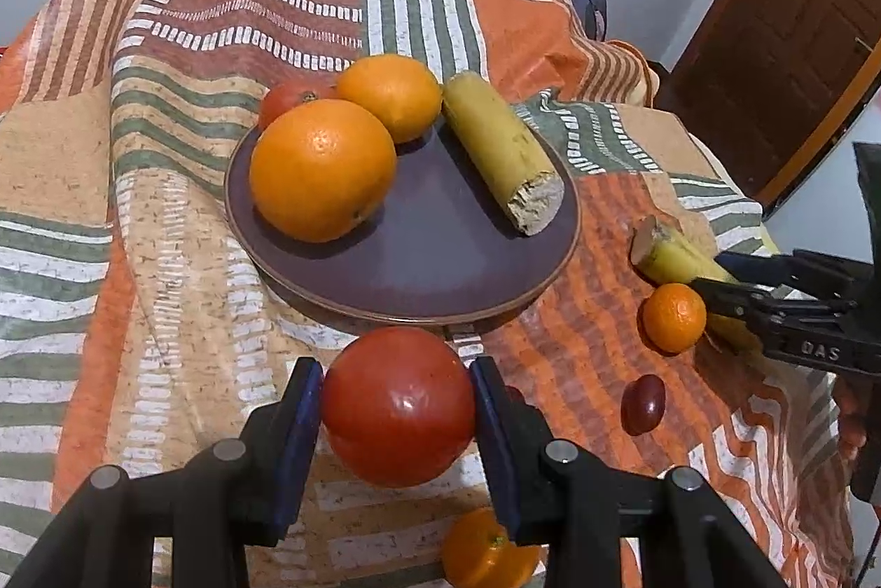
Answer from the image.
Operator: The tomato @ 398,397 — how wide is it in reality? I need it in centimeters.
Robot: 3.9 centimetres
Operator: Depth-wise, the tomato @ 398,397 or the dark plate: which comes first?
Robot: the tomato
